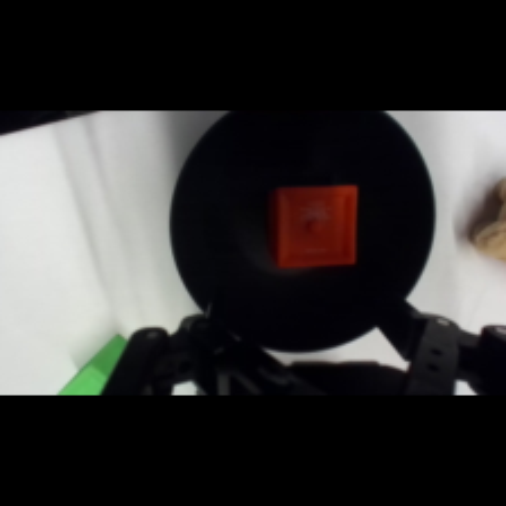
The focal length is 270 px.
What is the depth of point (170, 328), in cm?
25.1
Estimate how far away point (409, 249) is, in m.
0.193
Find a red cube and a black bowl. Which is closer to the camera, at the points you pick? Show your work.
Red cube: pixel (317, 227), depth ≈ 18.9 cm
Black bowl: pixel (227, 181), depth ≈ 22.1 cm
Depths: 18.9 < 22.1
Answer: red cube
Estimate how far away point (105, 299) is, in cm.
24.4
